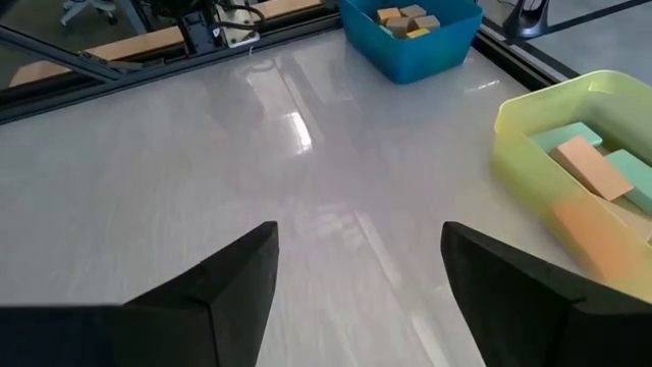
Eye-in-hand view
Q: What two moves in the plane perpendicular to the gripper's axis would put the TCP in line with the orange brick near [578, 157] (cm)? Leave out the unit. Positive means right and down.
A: [21.4, 2.5]
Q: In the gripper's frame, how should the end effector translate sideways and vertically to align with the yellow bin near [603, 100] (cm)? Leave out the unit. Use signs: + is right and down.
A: [25.2, -2.0]
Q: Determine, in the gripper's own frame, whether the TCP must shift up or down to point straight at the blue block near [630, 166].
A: down
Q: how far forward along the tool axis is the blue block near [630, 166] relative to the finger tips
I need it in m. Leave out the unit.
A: 0.180
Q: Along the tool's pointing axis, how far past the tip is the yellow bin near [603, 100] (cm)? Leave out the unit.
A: 22.0
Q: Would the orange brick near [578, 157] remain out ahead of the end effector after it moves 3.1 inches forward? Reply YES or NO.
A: YES
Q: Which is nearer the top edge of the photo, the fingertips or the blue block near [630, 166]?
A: the blue block near [630, 166]
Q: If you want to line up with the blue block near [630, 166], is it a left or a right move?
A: right
